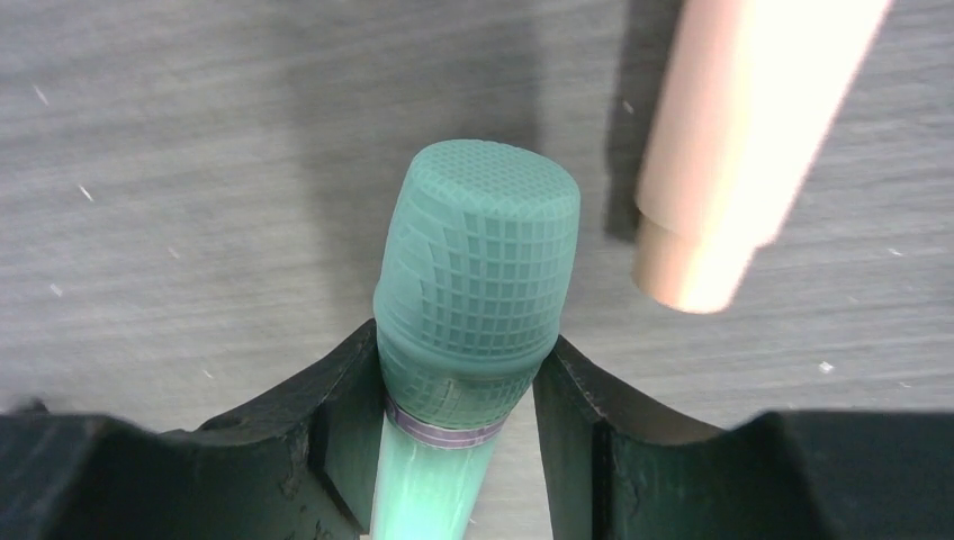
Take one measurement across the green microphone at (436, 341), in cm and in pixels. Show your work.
Physical size: about 3.8 cm
Edge pixels: (377, 329), (540, 363)
Apparent size = sqrt((540 - 377)^2 + (363 - 329)^2) = 167 px
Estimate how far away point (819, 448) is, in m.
0.033
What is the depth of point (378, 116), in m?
0.122
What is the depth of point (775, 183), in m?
0.097
